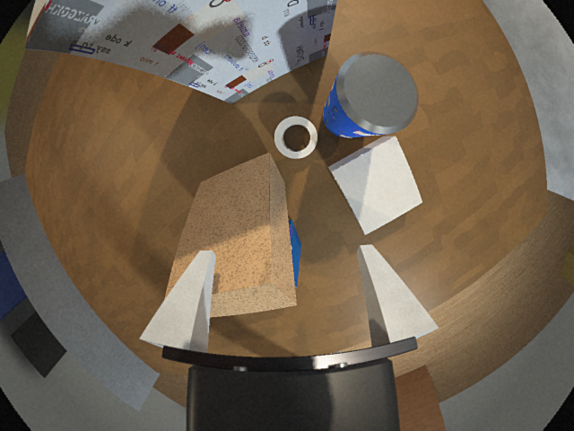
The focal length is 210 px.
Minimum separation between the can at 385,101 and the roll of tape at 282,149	13 mm
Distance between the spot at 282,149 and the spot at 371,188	105 mm
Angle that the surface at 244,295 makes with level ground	28°
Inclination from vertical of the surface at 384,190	90°
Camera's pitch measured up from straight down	21°
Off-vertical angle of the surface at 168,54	0°
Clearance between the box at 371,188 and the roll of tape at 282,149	27 mm
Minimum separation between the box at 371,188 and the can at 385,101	16 mm
